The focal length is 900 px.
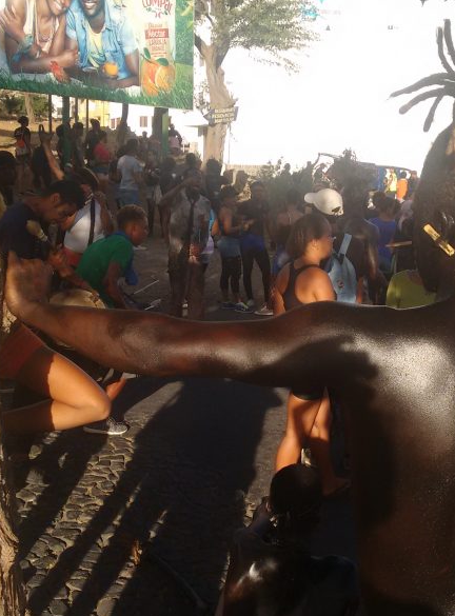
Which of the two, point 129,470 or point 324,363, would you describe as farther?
point 129,470

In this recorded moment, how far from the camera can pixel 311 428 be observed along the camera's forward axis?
5.81m

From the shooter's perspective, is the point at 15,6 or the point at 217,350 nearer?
the point at 217,350

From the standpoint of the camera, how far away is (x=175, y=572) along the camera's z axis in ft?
14.9

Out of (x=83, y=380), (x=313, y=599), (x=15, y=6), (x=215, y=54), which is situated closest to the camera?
(x=313, y=599)

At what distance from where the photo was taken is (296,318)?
6.31ft

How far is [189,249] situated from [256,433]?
3.35m

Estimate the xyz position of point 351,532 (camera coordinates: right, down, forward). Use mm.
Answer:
(744, 1349, 5372)

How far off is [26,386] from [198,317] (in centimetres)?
600

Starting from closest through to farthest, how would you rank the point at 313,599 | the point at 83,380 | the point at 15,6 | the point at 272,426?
1. the point at 313,599
2. the point at 83,380
3. the point at 272,426
4. the point at 15,6

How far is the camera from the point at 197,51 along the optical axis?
131ft

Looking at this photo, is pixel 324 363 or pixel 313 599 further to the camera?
pixel 313 599

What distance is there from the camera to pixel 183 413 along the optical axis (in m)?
7.77

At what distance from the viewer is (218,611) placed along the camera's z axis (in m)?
3.63

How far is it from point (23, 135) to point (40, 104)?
22.0m

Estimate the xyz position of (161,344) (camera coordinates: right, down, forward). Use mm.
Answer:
(-134, 76, 1869)

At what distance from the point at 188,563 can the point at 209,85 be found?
34096 millimetres

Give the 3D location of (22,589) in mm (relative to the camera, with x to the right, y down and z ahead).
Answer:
(-418, 576, 1872)

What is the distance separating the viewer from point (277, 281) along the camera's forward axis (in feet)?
21.3

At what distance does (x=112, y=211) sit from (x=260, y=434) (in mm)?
6261

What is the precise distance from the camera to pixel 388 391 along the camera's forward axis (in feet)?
6.22

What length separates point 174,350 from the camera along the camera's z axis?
6.12 ft

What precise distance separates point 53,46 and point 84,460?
10910 millimetres
